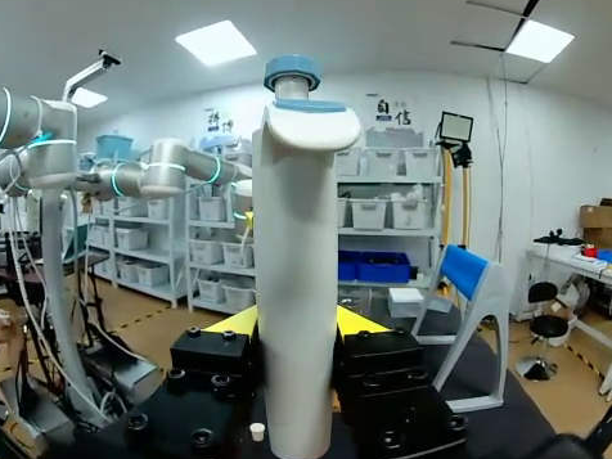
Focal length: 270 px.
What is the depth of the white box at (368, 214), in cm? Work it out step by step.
True span ≈ 25.1 cm
Opposite edges: (352, 214), (385, 214)
Span in pixels = 385 - 352 = 33 px
Depth = focal length · true span / span in pixels = 270 · 25.1 / 33 = 205.4 cm
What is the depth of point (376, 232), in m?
2.053
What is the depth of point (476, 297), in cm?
31.3
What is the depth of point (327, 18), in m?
1.816
